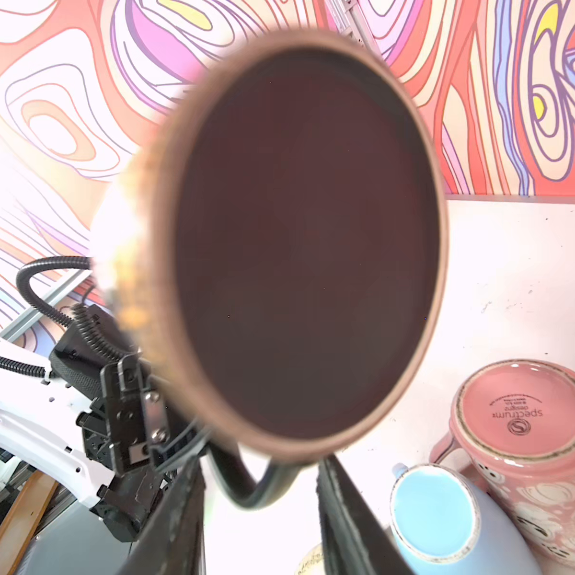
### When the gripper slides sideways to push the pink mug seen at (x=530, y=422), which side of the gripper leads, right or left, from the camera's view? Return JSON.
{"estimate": "right"}

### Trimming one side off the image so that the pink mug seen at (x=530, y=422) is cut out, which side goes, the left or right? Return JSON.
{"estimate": "right"}

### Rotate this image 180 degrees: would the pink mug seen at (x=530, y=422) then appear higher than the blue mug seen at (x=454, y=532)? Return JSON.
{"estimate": "no"}

